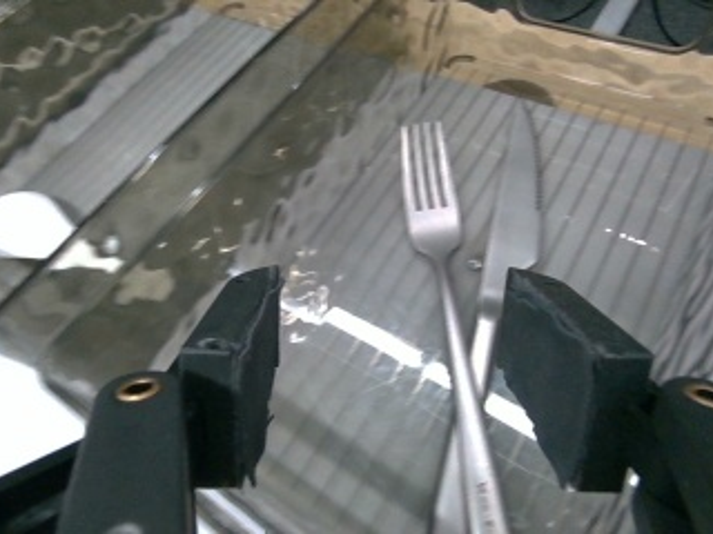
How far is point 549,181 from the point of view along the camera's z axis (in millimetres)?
234

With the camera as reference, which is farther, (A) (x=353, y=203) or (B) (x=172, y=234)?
(A) (x=353, y=203)

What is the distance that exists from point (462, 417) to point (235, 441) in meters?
0.125

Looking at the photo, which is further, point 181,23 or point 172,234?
point 181,23

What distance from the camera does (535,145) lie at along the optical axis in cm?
24.4

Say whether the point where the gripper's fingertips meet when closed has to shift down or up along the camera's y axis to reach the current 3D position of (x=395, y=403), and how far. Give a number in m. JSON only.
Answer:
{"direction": "down", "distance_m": 0.047}

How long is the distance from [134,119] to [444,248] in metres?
0.210

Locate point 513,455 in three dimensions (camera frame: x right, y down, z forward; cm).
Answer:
(5.6, 6.7, 17.4)

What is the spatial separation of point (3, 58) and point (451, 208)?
27.7 cm

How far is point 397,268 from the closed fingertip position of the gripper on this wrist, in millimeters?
107

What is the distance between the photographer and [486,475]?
16.7 cm

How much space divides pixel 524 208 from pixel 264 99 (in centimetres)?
12.4

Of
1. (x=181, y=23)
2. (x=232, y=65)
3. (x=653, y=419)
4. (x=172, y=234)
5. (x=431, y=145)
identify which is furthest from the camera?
(x=181, y=23)

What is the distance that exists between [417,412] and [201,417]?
130mm

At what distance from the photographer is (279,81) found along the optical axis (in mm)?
196

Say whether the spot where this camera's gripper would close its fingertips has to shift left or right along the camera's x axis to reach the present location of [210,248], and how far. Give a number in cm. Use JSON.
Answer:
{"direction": "left", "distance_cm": 5.8}

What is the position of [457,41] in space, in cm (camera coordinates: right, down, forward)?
(5.6, -12.6, 27.0)

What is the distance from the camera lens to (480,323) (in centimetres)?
19.4

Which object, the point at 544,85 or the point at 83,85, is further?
the point at 83,85

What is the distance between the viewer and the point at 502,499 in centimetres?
16.4

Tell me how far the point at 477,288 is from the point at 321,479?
0.328 ft

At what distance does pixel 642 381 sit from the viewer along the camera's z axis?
0.228 ft

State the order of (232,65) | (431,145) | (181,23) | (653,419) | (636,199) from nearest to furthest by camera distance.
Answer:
1. (653,419)
2. (636,199)
3. (431,145)
4. (232,65)
5. (181,23)

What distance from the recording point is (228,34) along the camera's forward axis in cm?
32.8

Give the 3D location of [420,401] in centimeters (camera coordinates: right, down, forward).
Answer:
(2.4, 5.2, 18.8)

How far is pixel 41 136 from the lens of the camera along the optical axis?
0.293 m

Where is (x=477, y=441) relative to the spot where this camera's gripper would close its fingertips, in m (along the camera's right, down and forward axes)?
(0.037, 0.055, 0.060)
